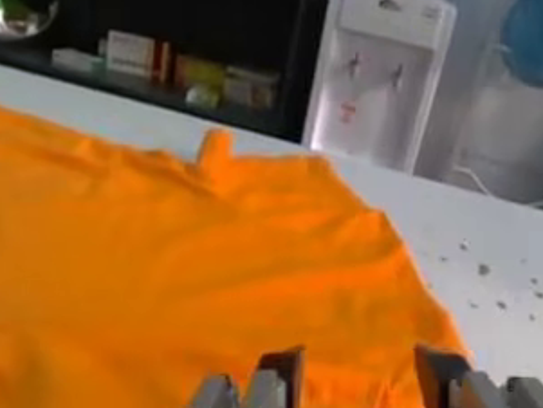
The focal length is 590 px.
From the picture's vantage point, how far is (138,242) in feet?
1.22

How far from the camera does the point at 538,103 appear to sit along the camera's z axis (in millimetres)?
1702

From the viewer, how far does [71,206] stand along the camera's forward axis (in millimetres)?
398

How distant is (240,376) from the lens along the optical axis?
28.3cm

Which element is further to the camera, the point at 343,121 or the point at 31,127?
the point at 343,121

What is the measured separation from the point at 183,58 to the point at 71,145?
4.773ft

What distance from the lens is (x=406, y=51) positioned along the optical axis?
1.40 meters

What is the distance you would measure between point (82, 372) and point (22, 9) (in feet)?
6.28

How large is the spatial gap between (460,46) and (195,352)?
1.54 meters

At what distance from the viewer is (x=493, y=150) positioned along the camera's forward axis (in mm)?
1790

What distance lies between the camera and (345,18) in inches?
54.57

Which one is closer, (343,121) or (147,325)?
(147,325)

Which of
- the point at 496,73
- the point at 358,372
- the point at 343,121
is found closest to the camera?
the point at 358,372

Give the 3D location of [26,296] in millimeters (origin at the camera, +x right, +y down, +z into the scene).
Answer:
(-122, 47, 309)

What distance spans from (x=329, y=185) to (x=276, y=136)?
1177mm

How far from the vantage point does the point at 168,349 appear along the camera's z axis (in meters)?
0.29

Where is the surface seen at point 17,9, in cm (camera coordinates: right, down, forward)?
(-76.1, -58.5, 189.0)

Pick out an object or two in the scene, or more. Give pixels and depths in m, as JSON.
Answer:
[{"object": "shirt", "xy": [58, 250], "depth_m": 0.350}]
